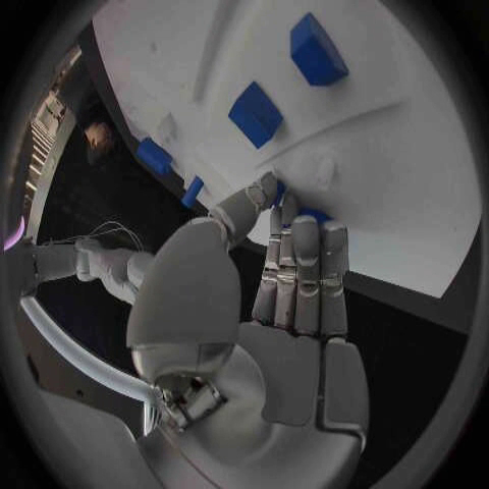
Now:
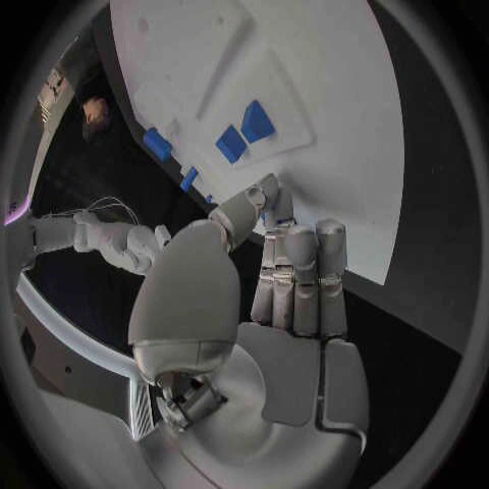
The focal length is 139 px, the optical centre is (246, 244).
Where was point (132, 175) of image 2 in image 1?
[137, 198]
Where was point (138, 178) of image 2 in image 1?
[142, 201]
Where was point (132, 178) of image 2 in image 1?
[137, 201]
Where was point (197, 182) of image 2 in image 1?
[202, 195]
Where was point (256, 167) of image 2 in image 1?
[289, 158]
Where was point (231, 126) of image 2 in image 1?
[254, 84]
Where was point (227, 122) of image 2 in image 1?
[246, 84]
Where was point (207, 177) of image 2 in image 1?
[215, 187]
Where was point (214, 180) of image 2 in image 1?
[224, 190]
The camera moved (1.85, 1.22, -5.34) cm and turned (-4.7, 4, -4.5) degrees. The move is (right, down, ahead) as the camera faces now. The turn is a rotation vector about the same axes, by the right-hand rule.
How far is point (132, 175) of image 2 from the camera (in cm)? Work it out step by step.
Match in image 1: (137, 198)
Lens distortion: too large to triangulate
Depth by eye ≈ 70.4 cm
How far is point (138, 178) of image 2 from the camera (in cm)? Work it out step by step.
Match in image 1: (142, 201)
Lens distortion: too large to triangulate
Depth by eye ≈ 73.0 cm
